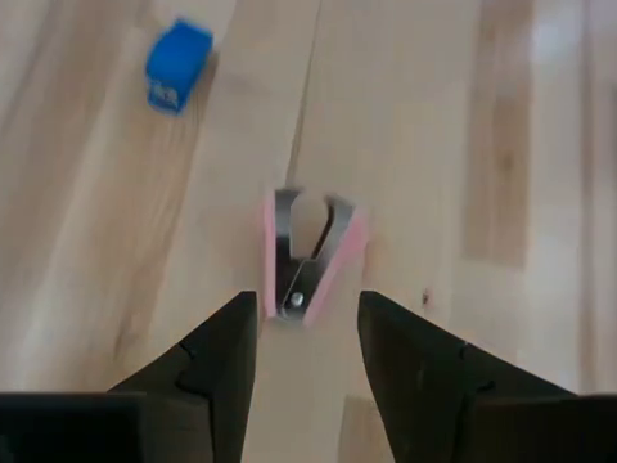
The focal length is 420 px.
Q1. Is the fingertip distance to the pink staple remover shorter than 4.8 cm? Return a boolean.
A1. false

